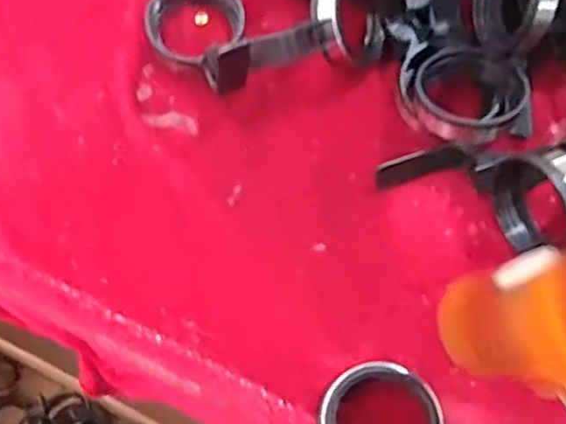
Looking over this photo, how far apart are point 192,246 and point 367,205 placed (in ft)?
0.407

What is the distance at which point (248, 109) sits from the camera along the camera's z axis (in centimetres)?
50.2

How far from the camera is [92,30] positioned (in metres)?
0.524

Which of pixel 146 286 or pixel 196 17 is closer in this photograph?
pixel 146 286

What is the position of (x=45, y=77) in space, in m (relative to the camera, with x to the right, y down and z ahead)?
(-0.178, -0.100, 0.504)

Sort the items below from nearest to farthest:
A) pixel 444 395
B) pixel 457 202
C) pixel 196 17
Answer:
pixel 444 395, pixel 457 202, pixel 196 17

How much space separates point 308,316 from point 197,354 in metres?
0.076

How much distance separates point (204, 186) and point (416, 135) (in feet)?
0.508

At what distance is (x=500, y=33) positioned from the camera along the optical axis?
49.6cm

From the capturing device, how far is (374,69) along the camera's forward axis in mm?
517

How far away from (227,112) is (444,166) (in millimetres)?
158

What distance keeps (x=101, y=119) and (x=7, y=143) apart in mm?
69

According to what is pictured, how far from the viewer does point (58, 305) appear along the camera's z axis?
436 mm

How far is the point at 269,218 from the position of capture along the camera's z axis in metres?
0.470

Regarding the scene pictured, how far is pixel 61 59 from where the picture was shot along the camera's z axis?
1.678 feet

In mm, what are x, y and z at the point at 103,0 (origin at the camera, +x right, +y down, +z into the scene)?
(-141, -164, 536)

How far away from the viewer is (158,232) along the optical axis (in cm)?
46.2

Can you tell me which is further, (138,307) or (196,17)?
(196,17)

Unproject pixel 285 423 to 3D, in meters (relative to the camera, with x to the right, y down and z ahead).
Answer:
(0.001, 0.132, 0.416)

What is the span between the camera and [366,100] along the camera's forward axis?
20.07 inches

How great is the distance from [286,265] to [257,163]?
79 millimetres

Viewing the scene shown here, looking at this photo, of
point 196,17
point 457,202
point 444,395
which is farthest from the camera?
point 196,17

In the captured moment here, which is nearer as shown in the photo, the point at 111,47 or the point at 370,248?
the point at 370,248
